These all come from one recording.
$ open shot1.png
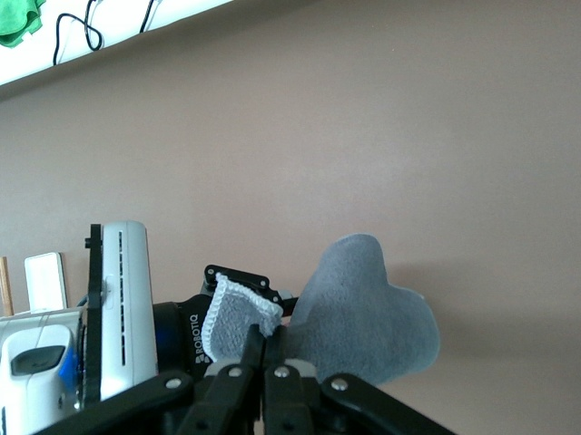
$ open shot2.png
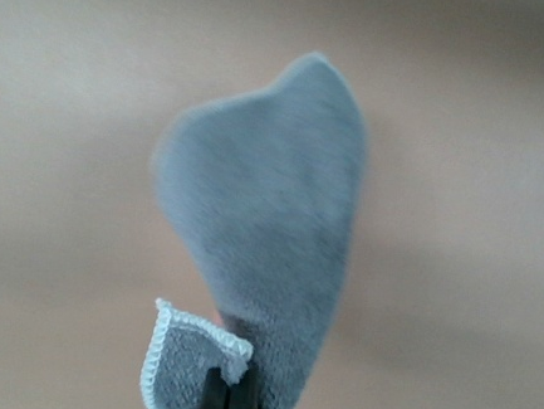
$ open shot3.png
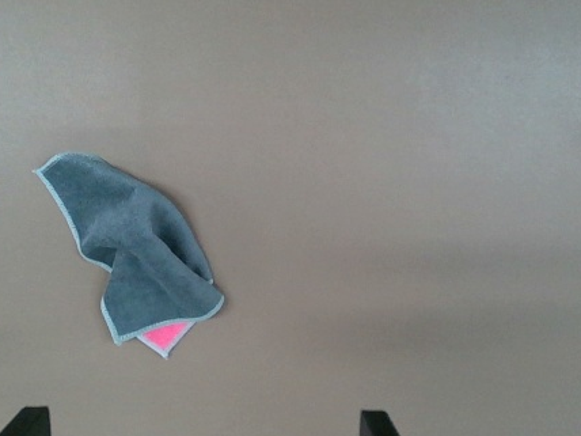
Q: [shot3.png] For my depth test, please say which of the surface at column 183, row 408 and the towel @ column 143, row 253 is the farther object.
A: the surface at column 183, row 408
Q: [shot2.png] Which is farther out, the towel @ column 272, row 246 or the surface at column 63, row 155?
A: the surface at column 63, row 155
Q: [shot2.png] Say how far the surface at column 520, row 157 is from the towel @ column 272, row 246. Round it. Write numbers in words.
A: thirty-six centimetres
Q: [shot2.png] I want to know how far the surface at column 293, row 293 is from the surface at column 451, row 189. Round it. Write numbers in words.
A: thirty-two centimetres
